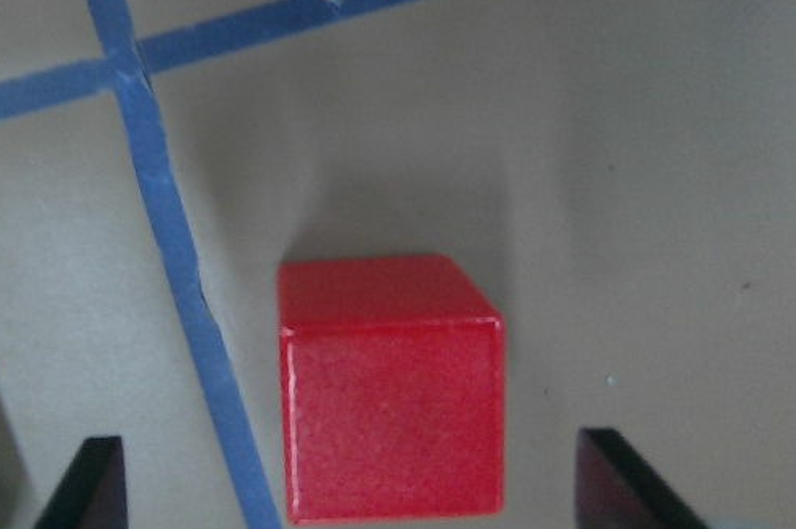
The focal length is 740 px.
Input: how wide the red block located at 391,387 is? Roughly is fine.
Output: roughly 5 centimetres
